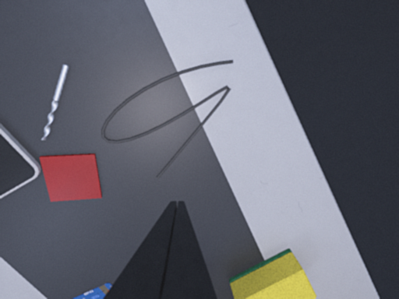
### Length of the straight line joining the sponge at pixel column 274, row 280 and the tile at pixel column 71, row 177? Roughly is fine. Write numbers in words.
Twenty-six centimetres

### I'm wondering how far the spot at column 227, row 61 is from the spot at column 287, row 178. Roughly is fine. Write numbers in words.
Fifteen centimetres

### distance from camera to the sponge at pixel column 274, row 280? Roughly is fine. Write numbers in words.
Thirty centimetres

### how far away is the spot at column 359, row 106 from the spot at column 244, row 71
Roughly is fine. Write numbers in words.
One hundred thirty-six centimetres

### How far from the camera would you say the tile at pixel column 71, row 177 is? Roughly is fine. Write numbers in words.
Twenty-four centimetres

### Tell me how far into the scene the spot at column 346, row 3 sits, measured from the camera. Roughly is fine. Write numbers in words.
One hundred twelve centimetres

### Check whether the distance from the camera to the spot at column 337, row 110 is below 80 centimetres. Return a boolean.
False

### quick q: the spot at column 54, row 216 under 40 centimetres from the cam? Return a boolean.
True

